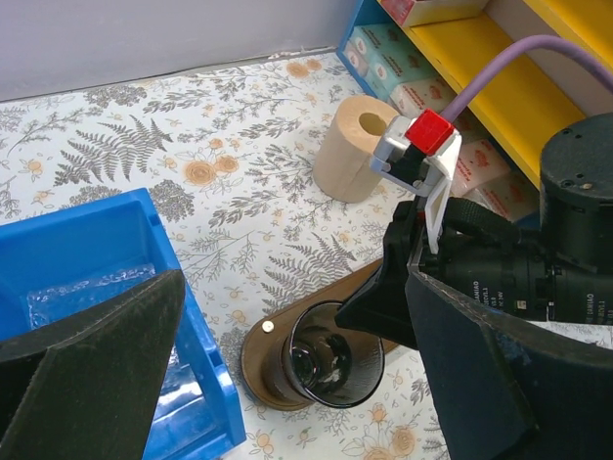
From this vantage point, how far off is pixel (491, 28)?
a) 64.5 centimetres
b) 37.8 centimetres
a)
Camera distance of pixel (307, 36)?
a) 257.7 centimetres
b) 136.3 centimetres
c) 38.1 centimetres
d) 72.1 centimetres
d)
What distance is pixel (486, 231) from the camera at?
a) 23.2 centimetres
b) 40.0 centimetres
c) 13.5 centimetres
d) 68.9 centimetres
a)
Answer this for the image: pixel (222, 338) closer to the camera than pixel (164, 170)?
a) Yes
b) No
a)
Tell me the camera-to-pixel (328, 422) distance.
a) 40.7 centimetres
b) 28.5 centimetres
a)
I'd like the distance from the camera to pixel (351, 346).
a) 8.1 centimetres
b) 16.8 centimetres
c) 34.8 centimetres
c)
